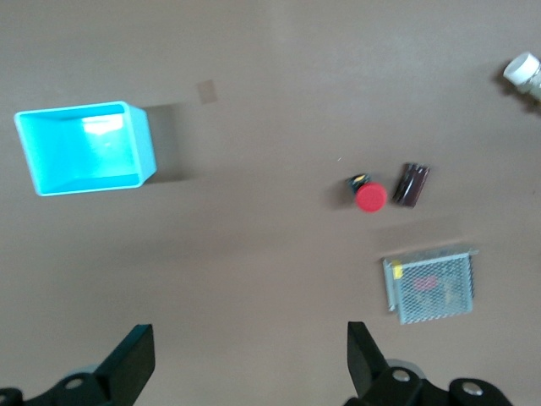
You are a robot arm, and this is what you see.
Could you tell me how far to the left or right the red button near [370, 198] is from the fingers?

From here, 13.4 centimetres to the right.

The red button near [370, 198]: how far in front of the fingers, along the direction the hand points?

25.8 centimetres from the fingertips.

